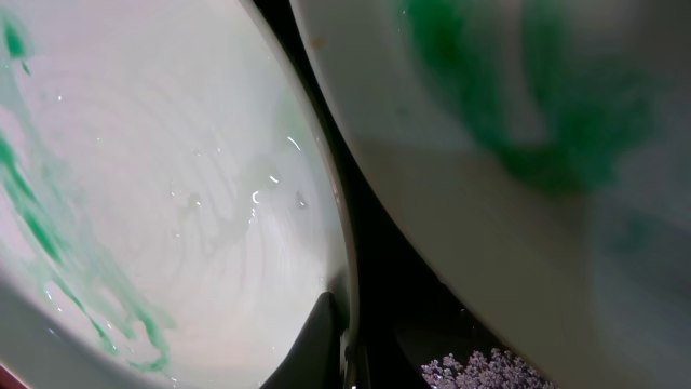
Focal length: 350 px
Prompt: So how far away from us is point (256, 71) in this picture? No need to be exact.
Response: 8 centimeters or so.

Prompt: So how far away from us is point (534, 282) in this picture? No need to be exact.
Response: 7 centimeters or so.

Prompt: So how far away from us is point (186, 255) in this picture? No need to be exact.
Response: 11 centimeters or so.

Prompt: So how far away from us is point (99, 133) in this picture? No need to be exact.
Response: 11 centimeters or so.

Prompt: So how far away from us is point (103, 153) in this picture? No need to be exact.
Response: 11 centimeters or so.

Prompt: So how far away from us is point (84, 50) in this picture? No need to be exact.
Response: 10 centimeters or so.

